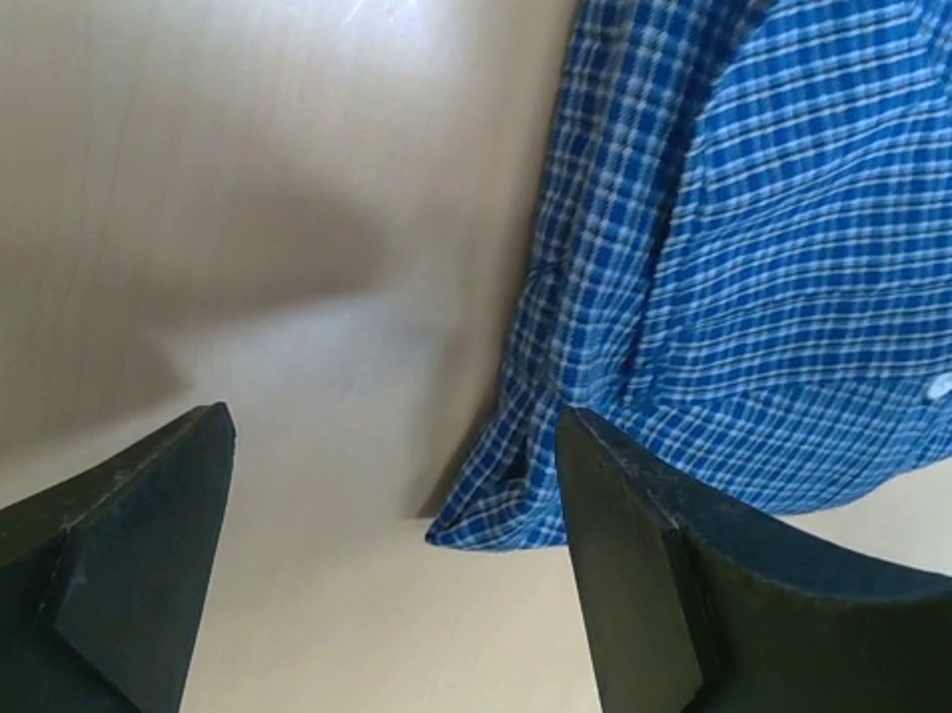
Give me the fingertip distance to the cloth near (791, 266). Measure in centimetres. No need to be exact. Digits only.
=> 10
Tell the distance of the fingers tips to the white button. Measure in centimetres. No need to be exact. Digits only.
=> 18
